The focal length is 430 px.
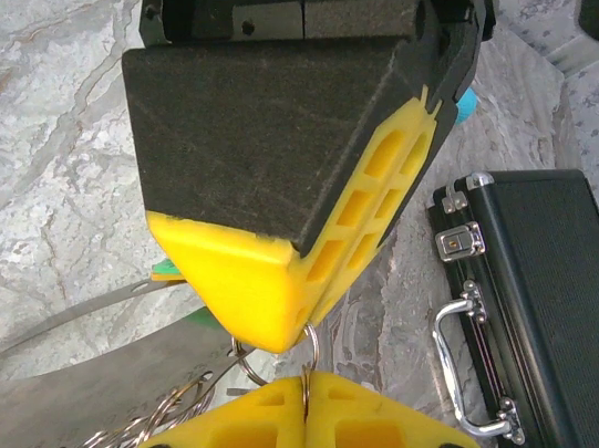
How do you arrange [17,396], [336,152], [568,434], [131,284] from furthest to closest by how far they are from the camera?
[568,434], [131,284], [17,396], [336,152]

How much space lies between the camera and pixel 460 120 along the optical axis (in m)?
0.427

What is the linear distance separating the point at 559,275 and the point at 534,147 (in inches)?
10.14

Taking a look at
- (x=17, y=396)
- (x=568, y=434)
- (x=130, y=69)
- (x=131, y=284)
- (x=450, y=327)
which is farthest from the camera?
(x=450, y=327)

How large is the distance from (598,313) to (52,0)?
1.587 feet

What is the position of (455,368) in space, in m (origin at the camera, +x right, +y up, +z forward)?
(0.124, -0.115, 0.339)

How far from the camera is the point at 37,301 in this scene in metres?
0.208

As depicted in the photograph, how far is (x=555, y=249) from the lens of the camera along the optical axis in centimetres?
37.4

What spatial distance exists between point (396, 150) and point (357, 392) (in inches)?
1.84

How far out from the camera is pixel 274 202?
0.072 m

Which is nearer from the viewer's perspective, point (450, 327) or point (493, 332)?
point (493, 332)

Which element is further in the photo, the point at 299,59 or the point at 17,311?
the point at 17,311

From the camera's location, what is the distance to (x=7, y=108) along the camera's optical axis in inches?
8.95

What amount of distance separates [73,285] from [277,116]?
0.191 m

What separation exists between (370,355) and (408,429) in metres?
0.252

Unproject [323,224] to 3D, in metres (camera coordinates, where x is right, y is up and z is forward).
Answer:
(0.004, 0.000, 0.073)

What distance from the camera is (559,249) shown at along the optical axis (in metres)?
0.378

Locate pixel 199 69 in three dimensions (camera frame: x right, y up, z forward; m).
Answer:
(-0.018, 0.028, 0.079)

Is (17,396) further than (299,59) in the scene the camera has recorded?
Yes

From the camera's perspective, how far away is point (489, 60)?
56.5cm

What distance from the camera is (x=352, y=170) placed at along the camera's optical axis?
7.1cm

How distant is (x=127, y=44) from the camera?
279 millimetres

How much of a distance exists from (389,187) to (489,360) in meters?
0.310
